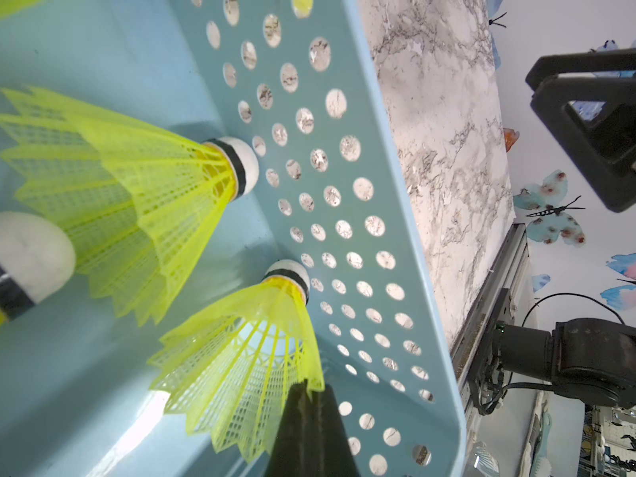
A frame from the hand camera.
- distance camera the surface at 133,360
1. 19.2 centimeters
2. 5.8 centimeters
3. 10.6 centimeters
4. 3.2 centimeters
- 3.
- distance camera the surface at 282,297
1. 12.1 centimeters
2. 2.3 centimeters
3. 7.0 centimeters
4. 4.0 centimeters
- 1.
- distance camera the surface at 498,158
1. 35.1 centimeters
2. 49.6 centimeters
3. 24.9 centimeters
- 2.
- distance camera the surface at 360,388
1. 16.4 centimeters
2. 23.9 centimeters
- 1.
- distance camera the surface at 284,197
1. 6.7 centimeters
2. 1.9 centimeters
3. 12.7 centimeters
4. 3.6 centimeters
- 3.
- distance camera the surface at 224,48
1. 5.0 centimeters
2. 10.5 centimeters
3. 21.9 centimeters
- 2.
